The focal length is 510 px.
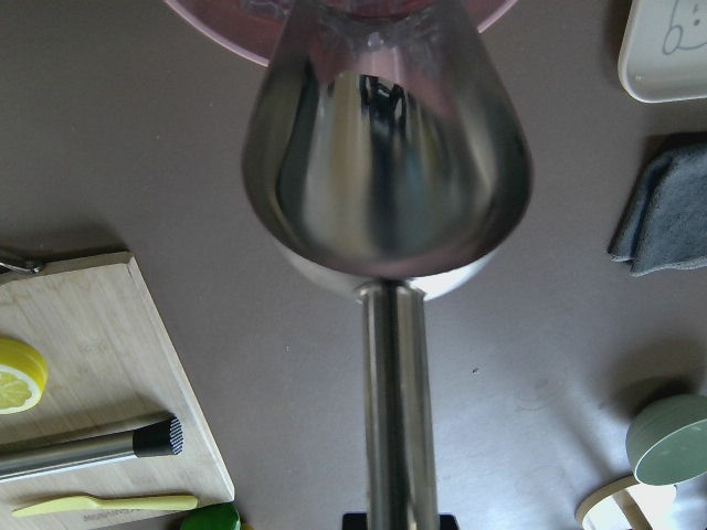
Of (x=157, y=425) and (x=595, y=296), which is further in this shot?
(x=595, y=296)

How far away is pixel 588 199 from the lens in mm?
411

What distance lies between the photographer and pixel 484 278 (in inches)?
17.47

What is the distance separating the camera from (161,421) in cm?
45.8

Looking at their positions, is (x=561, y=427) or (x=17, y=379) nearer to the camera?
(x=17, y=379)

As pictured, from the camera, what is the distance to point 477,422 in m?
0.57

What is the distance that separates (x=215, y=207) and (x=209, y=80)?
88 millimetres

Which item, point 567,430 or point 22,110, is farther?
point 567,430

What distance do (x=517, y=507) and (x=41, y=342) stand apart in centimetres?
62.8

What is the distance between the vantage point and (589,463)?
666 millimetres

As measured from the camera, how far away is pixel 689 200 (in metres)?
0.42

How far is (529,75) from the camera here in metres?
0.34

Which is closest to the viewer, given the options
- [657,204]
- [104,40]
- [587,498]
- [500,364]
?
[104,40]

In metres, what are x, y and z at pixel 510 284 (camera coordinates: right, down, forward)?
(0.138, 0.019, 0.453)

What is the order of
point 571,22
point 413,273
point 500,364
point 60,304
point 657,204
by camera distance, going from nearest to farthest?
point 413,273, point 571,22, point 60,304, point 657,204, point 500,364

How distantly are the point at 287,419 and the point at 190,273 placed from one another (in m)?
0.20

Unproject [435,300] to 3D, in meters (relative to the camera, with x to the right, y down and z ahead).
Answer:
(0.071, 0.033, 0.451)

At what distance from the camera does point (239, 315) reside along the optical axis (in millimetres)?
423

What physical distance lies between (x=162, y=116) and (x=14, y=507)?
431 mm

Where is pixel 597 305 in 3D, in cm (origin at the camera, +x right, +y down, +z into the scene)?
(23.1, 4.0, 48.8)

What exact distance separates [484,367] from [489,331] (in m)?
0.05

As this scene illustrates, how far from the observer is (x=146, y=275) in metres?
0.39

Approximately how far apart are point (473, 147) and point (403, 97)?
25 millimetres
